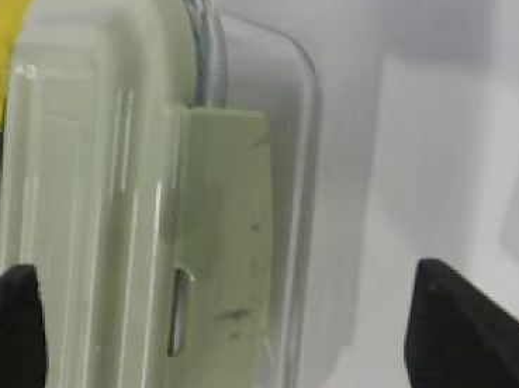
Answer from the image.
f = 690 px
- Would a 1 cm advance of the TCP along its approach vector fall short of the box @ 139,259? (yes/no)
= yes
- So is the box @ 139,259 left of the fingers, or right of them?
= left
